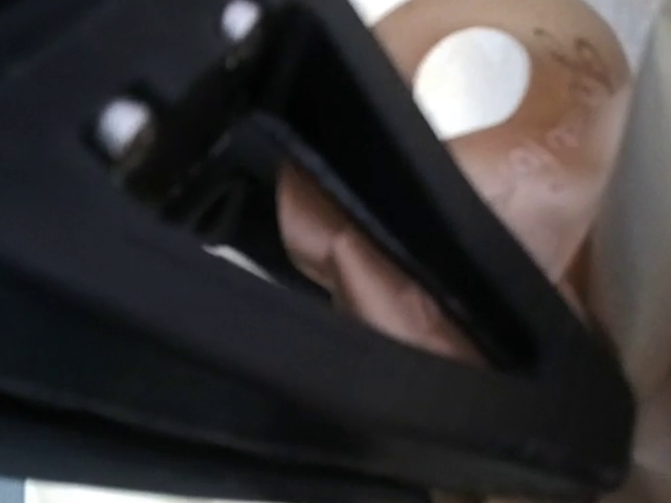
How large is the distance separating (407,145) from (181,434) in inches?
1.59

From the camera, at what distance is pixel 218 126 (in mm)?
79

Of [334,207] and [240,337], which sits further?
[334,207]

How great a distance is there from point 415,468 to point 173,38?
0.049 m

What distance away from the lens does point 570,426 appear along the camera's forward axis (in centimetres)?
7.3

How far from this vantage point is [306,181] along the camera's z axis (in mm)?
93

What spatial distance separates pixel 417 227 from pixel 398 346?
2.1cm

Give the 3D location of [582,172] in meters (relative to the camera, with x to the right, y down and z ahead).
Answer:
(0.036, -0.011, 0.097)

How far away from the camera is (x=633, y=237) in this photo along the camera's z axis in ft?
0.269

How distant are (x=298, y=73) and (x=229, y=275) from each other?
0.120 ft

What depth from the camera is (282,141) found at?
0.303 ft

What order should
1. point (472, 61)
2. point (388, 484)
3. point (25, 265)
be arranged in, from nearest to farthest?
point (25, 265) < point (388, 484) < point (472, 61)

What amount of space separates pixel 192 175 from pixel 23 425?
0.111 ft

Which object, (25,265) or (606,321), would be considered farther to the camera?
(606,321)

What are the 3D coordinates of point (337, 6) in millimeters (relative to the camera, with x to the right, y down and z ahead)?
(0, -30, 81)

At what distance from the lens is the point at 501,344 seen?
81 millimetres

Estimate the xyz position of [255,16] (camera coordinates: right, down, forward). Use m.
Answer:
(-0.009, -0.026, 0.072)

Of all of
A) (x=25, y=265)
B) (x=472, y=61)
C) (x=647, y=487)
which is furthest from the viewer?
(x=472, y=61)

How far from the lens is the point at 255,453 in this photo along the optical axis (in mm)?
68

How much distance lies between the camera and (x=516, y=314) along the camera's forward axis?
0.254 ft

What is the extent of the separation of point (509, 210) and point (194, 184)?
45mm

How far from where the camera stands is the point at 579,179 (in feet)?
0.317

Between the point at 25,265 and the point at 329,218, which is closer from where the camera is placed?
the point at 25,265
